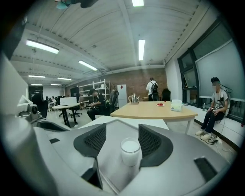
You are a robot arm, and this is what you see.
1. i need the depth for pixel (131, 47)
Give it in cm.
Depth: 203.1 centimetres.
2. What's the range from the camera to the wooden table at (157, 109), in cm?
Roughly 72.5 centimetres from the viewpoint.
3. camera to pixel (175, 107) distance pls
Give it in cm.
Close to 56.6 centimetres.
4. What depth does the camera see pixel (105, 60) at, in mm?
Its depth is about 2946 millimetres.
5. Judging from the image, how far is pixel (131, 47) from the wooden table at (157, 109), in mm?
The distance is about 2634 millimetres.
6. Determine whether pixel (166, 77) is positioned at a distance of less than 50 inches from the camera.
no
